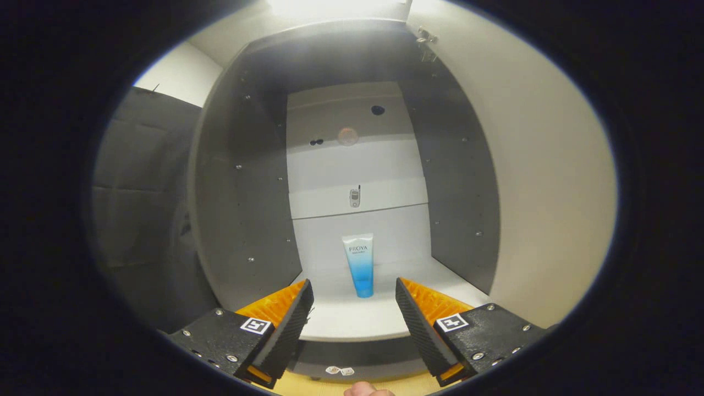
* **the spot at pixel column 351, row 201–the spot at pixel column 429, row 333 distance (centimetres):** 39.9
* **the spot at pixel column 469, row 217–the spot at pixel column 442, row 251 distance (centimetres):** 15.9
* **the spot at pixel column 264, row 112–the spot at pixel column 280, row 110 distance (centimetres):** 11.7
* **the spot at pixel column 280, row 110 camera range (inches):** 16.0
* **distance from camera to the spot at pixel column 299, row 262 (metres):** 0.443
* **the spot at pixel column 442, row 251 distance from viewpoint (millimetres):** 380
